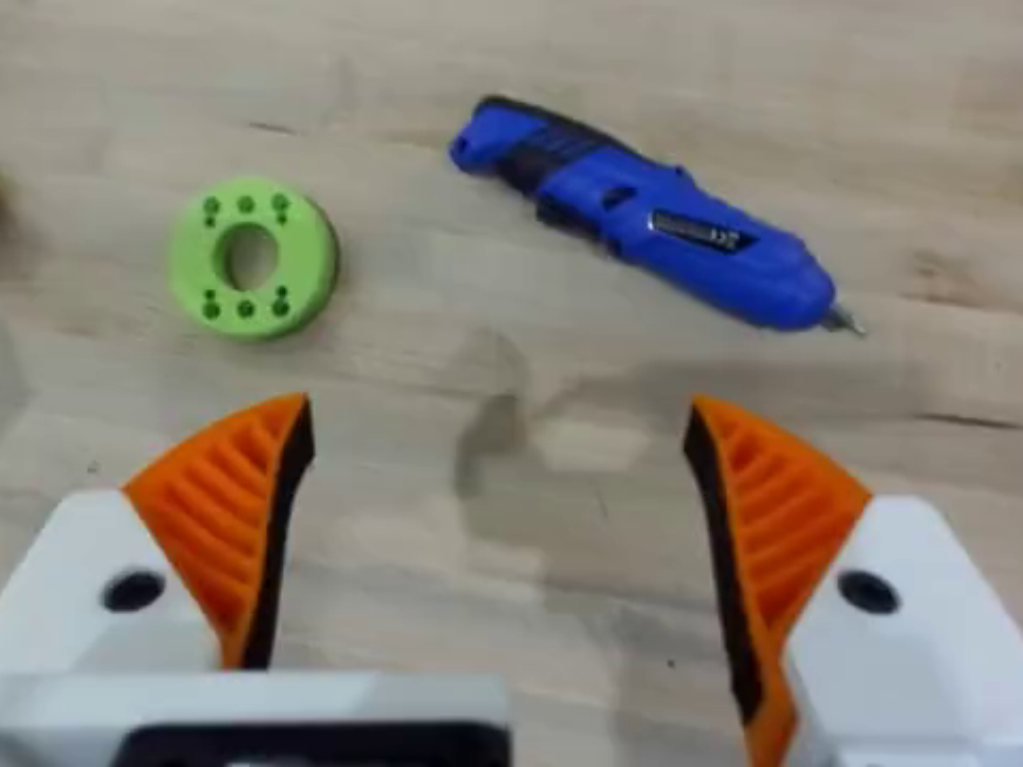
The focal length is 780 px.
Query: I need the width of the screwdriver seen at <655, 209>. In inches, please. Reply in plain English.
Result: Measured across, the screwdriver seen at <655, 209> comes to 2.0 in.
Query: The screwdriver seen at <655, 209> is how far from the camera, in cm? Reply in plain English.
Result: The distance from the camera to the screwdriver seen at <655, 209> is 38.6 cm.
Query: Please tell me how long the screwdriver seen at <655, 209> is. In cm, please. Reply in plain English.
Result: Measured along its longest side, the screwdriver seen at <655, 209> is about 22.3 cm.
